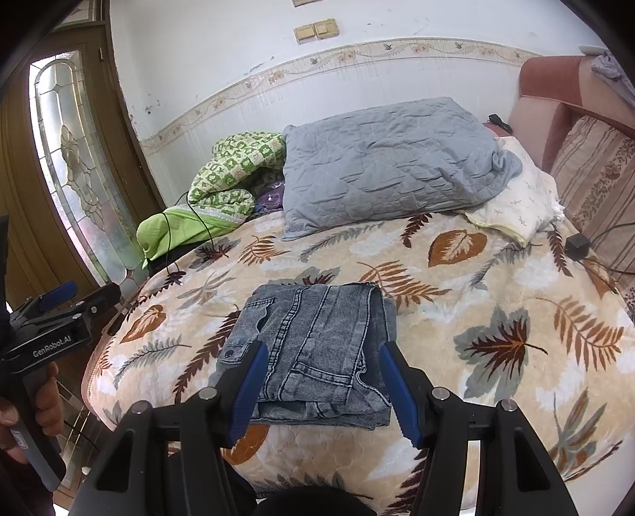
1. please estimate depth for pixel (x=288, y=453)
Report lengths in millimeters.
218 mm
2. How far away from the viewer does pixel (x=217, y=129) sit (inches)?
39.5 in
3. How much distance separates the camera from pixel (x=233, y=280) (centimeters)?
55.5 cm
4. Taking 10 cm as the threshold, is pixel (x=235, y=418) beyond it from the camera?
no
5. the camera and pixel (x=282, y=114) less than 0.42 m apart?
no
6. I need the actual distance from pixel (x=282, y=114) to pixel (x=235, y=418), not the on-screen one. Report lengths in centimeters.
110.0 cm
